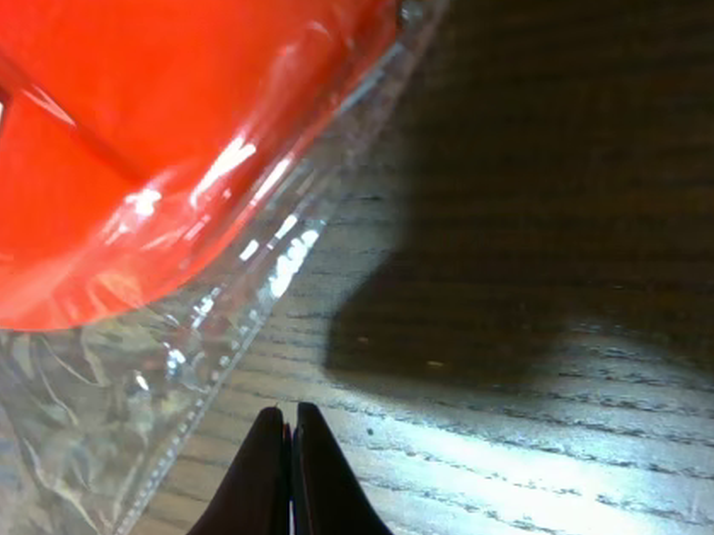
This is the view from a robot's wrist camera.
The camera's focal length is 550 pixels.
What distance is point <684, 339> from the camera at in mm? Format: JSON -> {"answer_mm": 89}
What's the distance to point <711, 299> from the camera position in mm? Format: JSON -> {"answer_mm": 86}
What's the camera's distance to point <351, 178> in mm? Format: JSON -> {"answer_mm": 97}
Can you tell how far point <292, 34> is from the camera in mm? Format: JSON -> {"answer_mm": 82}
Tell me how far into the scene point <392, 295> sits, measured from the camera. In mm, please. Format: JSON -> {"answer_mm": 102}
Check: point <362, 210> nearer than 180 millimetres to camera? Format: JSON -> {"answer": true}
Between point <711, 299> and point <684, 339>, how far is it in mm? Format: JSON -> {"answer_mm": 7}
